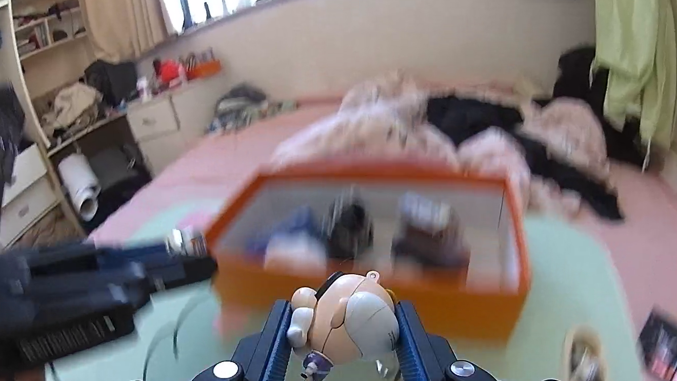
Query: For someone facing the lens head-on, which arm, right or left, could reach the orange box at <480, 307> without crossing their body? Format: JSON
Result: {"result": "left"}
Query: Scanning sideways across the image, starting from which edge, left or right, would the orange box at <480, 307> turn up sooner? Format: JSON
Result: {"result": "right"}
